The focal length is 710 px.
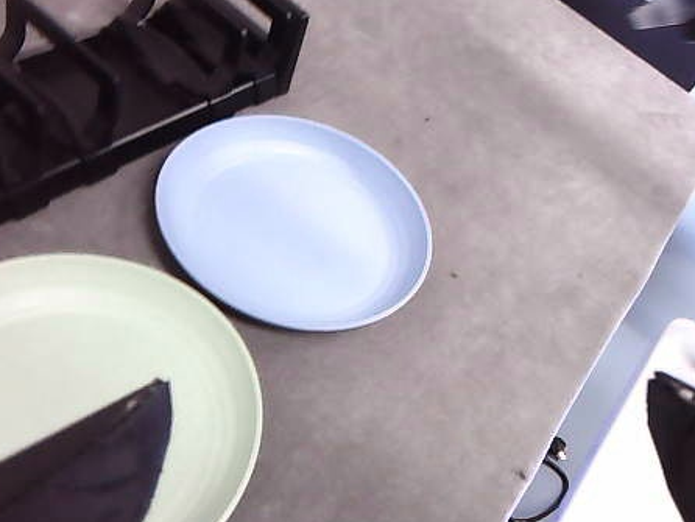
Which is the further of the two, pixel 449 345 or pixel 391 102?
pixel 391 102

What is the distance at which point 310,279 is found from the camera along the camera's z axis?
506mm

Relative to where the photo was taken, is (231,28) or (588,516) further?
(231,28)

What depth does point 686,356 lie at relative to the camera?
569mm

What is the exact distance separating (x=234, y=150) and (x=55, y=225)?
14.2 cm

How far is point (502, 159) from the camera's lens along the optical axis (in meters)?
0.660

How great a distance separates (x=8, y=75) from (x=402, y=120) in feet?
1.081

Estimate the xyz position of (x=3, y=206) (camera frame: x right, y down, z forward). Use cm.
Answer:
(-21.0, -3.4, 45.8)

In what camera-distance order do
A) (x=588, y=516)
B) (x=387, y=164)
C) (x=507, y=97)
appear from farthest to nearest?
(x=507, y=97), (x=387, y=164), (x=588, y=516)

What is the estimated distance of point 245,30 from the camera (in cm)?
53.7

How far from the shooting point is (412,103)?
673 mm

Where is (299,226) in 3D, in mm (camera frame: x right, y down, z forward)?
(-35, -26, 534)

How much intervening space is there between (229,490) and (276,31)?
0.366 meters

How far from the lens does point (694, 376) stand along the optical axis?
0.556 metres

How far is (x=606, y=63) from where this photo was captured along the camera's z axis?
0.842m

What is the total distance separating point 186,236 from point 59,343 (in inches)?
4.45

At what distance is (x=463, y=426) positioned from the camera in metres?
0.470
